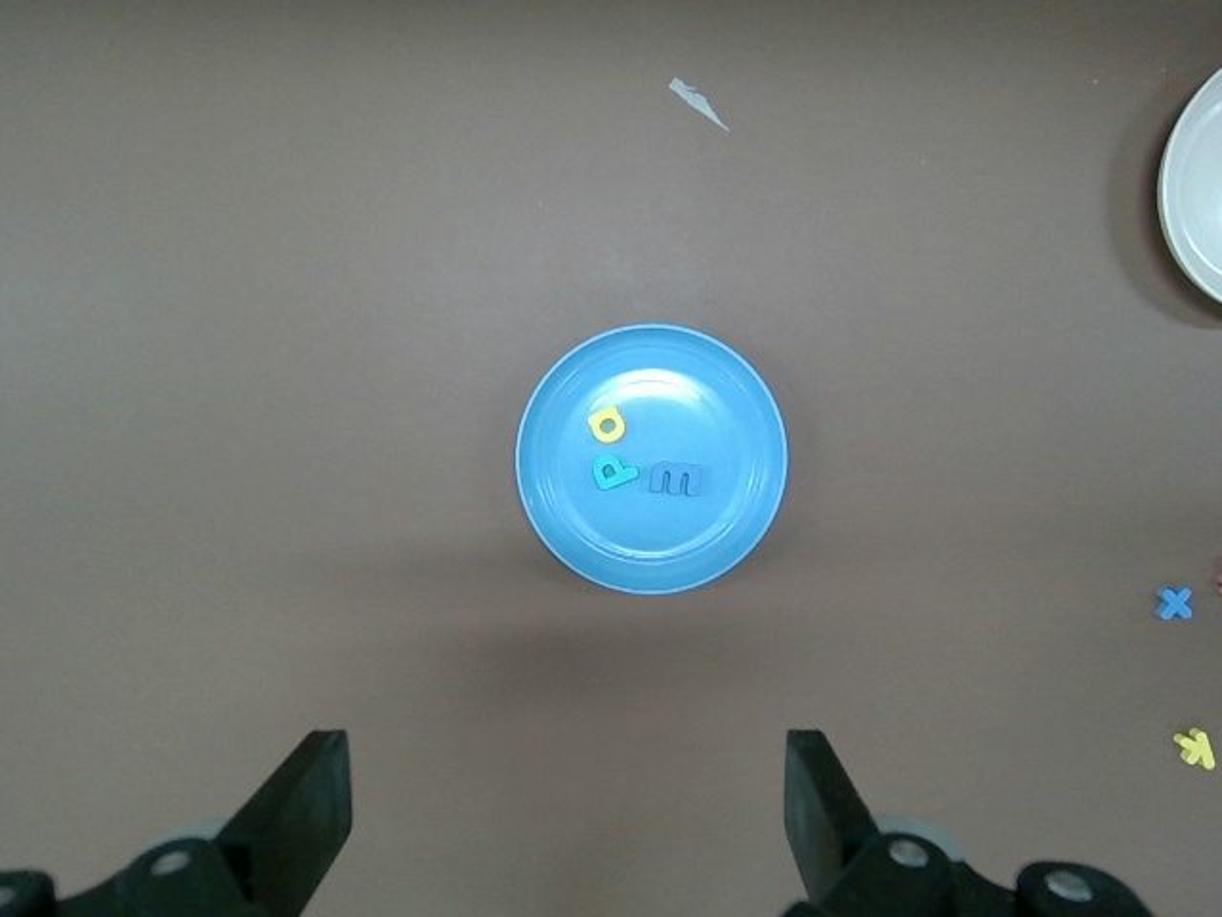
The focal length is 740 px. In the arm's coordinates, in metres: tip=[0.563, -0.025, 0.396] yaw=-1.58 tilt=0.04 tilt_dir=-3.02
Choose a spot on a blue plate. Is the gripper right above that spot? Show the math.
Blue plate: pixel (652, 438)
Where the gripper would land: (601, 482)
Offset right in the picture ~ 0.039 m
Offset up in the picture ~ 0.032 m
Picture right, in the arm's axes = (cos(yaw), sin(yaw)) = (cos(-1.58), sin(-1.58)) = (-0.009, -1.000)
Picture up, in the arm's axes = (-sin(yaw), cos(yaw)) = (1.000, -0.009)
Move = offset right * picture right + offset up * picture up = 0.039 * (-0.009, -1.000) + 0.032 * (1.000, -0.009) = (0.032, -0.039) m
Goal = tip + move = (0.563, -0.025) + (0.032, -0.039) = (0.595, -0.064) m
Distance to move = sqrt(0.032**2 + (-0.039)**2) = 0.050 m
Lined up (within 0.02 m)? 0.050 >= 0.02, so no
